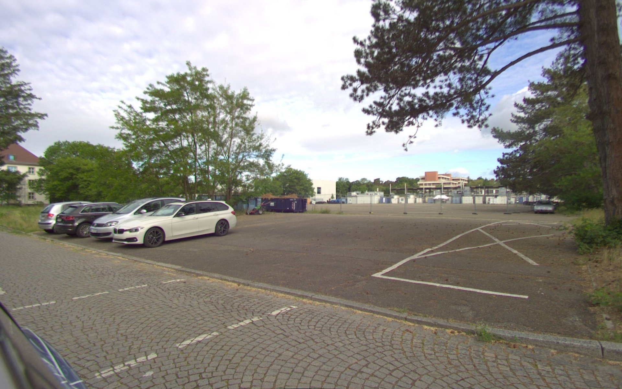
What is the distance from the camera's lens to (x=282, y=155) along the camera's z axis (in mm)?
26257

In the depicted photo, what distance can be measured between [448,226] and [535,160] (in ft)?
91.9

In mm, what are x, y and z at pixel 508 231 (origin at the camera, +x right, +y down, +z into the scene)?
(7826, 1436, 12499)

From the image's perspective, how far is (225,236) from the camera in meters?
12.9

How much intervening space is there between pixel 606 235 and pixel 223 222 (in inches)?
466

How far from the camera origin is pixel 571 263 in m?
6.67

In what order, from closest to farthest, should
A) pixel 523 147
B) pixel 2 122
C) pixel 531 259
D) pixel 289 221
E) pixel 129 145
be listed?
pixel 531 259
pixel 289 221
pixel 129 145
pixel 523 147
pixel 2 122

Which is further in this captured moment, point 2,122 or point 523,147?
point 2,122

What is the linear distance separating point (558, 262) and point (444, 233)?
16.8 ft

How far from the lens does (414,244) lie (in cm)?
979

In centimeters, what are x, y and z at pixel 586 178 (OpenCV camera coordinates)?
(2714, -143, 3128)

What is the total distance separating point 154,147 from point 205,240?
10.5 m

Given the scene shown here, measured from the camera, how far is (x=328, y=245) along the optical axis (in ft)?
32.9

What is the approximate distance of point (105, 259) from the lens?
884cm

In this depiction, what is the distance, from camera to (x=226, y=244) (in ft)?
35.2

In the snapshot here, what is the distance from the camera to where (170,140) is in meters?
19.8

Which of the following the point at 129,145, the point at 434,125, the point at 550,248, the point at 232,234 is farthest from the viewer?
the point at 129,145

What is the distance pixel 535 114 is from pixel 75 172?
283ft

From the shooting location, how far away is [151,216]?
1160cm

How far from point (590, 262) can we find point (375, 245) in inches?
194

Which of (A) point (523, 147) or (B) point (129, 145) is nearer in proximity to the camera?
(B) point (129, 145)

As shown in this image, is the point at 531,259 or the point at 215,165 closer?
the point at 531,259

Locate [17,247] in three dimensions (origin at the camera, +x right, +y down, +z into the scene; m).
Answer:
(-9.96, 1.80, 11.14)
